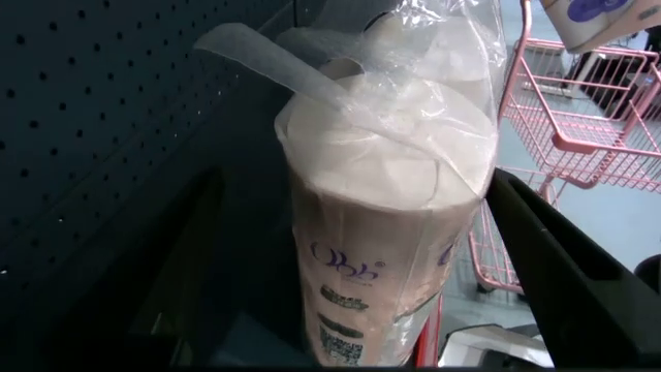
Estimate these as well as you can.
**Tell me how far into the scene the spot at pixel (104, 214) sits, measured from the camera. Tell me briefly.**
Around 0.329 m.

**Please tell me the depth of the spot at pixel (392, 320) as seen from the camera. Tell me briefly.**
Around 0.132 m.

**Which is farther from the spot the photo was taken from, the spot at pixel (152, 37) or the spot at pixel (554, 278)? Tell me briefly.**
Farther: the spot at pixel (152, 37)

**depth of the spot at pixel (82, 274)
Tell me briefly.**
0.291 m.

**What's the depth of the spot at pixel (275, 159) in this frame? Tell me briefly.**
The spot at pixel (275, 159) sits about 0.397 m away.

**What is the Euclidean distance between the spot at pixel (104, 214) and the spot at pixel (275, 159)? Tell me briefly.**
Just about 0.178 m.

